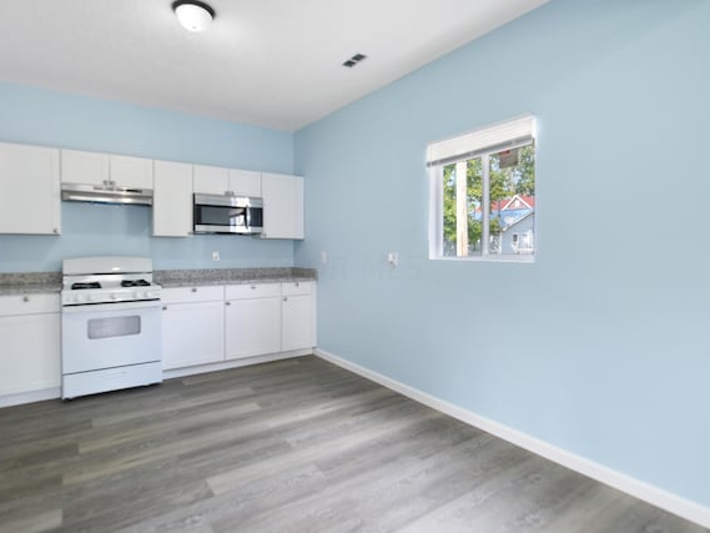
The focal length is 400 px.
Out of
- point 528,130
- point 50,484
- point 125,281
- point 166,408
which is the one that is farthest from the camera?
point 125,281

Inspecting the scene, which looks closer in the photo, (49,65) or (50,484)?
(50,484)

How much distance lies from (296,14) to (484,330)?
7.92 ft

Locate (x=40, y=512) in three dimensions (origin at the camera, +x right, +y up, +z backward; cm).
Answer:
(-149, -117, -187)

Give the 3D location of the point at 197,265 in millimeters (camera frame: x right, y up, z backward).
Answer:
(-1766, 13, -4479)

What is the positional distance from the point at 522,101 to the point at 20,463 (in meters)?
3.72

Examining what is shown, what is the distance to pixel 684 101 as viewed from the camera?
1920mm

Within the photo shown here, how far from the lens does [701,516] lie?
6.24ft

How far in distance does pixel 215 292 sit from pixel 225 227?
0.73 metres

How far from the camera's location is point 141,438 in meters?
2.63

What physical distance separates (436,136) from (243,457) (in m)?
2.62

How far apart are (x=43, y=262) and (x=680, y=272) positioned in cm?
472

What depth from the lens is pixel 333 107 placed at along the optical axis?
4.25m

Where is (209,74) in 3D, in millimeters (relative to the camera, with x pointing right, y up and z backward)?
(-1238, 1625, -3383)

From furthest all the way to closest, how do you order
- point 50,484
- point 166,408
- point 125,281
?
point 125,281 > point 166,408 > point 50,484

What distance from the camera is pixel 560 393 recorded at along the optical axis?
2409mm

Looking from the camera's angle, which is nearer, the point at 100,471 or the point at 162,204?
the point at 100,471

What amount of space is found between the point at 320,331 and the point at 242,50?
293cm

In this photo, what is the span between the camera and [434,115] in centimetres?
317

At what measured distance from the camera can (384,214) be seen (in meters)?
3.69

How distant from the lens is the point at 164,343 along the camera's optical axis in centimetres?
374

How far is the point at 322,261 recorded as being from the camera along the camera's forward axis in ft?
15.2

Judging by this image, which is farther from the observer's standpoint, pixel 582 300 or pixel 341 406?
pixel 341 406
